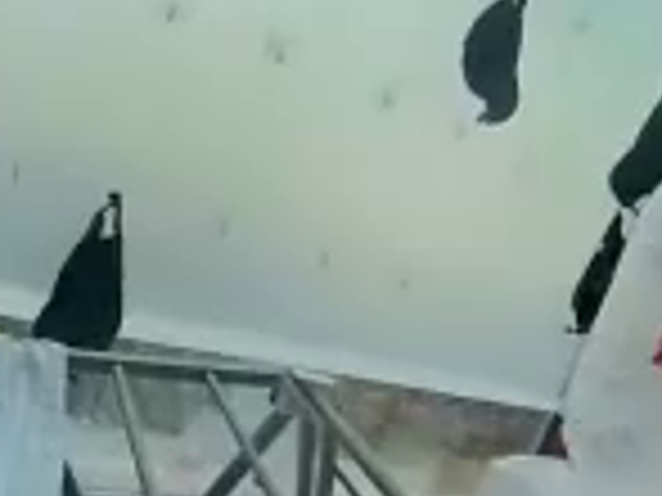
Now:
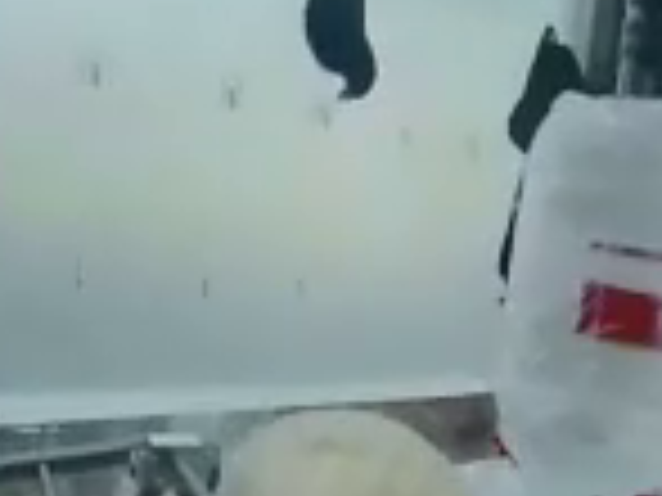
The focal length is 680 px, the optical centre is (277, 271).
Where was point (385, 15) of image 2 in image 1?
[534, 56]
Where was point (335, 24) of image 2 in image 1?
[490, 55]
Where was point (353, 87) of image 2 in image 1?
[492, 113]
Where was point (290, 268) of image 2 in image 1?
[400, 258]
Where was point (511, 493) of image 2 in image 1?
[561, 486]
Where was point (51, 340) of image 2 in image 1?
[186, 275]
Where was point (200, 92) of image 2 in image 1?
[363, 89]
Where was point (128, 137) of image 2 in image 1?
[295, 114]
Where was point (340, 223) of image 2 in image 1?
[450, 228]
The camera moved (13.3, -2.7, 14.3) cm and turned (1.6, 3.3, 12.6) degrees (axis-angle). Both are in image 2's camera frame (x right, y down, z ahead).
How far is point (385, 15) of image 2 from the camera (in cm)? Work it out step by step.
Same point in image 1: (534, 56)
Lens distortion: too large to triangulate
Depth by eye ≈ 116.6 cm
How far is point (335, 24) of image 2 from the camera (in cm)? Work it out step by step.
Same point in image 1: (490, 55)
Lens distortion: too large to triangulate
Depth by eye ≈ 111.3 cm
